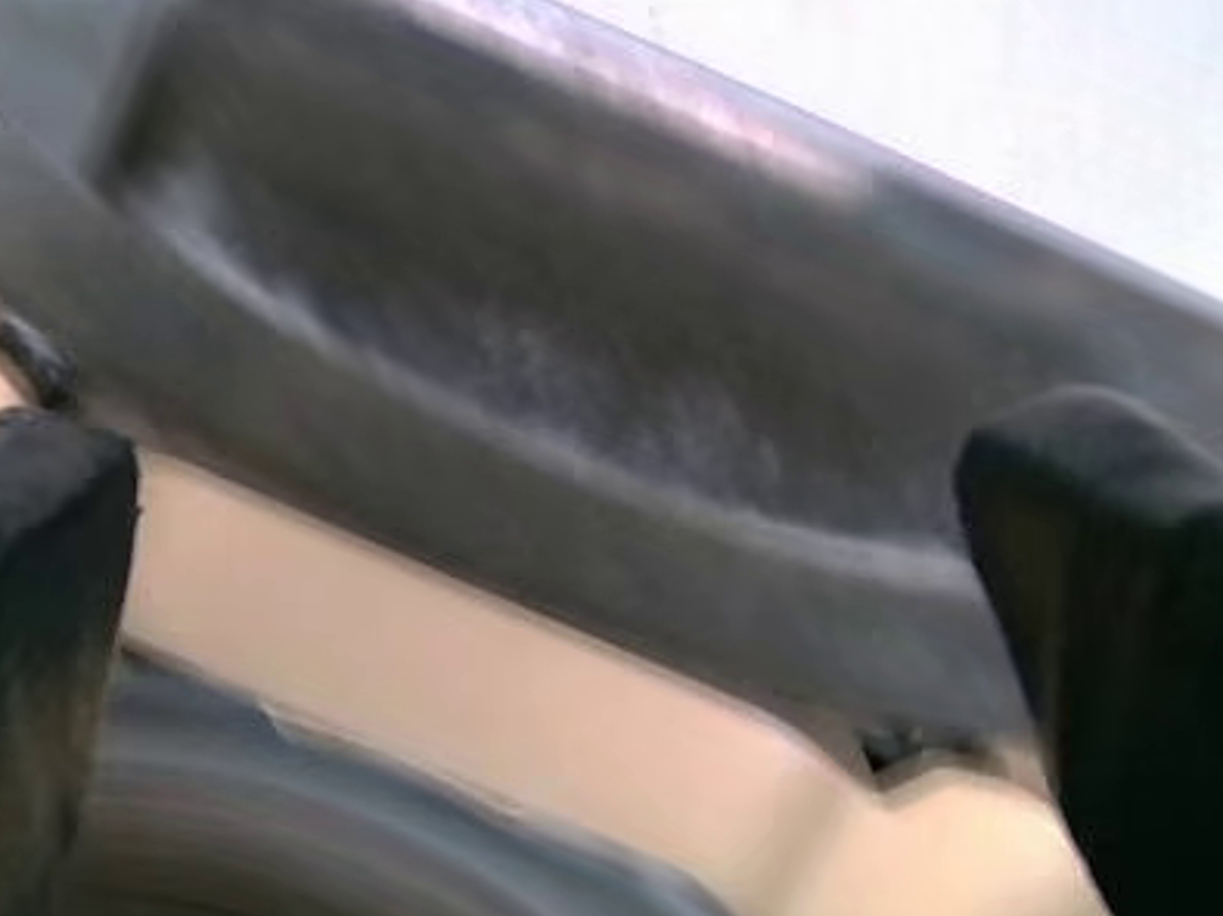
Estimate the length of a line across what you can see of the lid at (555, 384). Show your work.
Actual size ≈ 17.1 cm
Endpoints: (469, 578), (699, 65)
Apparent size = √((699 - 469)² + (578 - 65)²) = 562 px
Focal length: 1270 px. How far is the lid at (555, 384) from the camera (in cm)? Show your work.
Depth = focal length · actual size / apparent size = 1270 · 17.1 / 562 = 38.6 cm
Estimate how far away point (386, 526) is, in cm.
38.9
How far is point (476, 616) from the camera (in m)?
0.394
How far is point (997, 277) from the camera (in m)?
0.373
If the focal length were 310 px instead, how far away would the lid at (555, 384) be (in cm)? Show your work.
Depth = focal length · actual size / apparent size = 310 · 17.1 / 562 = 9.4 cm
